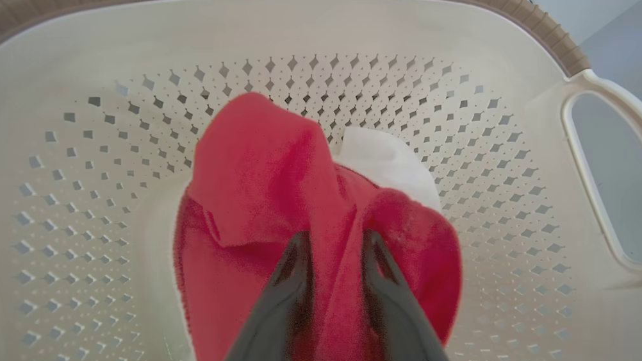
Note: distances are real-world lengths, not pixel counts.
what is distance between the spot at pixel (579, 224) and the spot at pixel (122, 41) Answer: A string stretched from the spot at pixel (579, 224) to the spot at pixel (122, 41) would measure 0.25 meters.
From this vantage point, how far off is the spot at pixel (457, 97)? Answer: From the lens, the spot at pixel (457, 97) is about 0.21 meters away.
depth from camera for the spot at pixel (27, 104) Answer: The camera is separated from the spot at pixel (27, 104) by 0.15 meters.
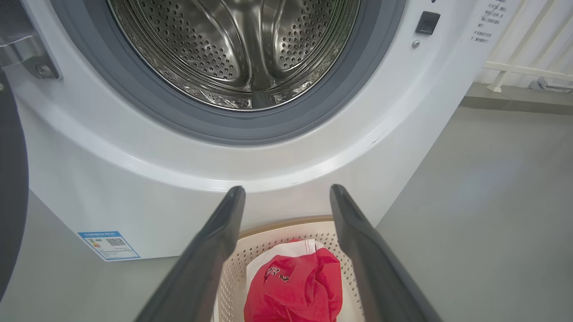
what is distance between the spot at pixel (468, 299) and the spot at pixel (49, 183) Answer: A string stretched from the spot at pixel (468, 299) to the spot at pixel (49, 183) would measure 0.81 meters.
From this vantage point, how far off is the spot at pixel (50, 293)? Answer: From the lens, the spot at pixel (50, 293) is about 0.40 meters away.
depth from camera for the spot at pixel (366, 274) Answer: The camera is separated from the spot at pixel (366, 274) by 0.07 meters.
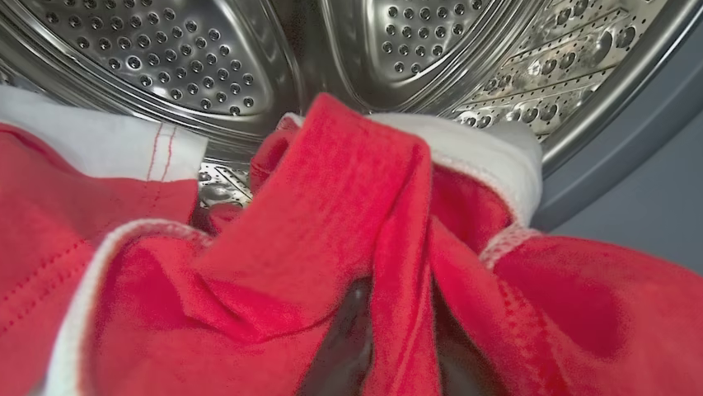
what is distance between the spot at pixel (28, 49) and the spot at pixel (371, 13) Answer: A string stretched from the spot at pixel (28, 49) to the spot at pixel (371, 13) would measure 0.29 meters.
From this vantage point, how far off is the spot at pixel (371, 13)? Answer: From the lens, the spot at pixel (371, 13) is about 0.37 meters away.
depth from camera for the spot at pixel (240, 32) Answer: The camera is separated from the spot at pixel (240, 32) by 0.37 meters.
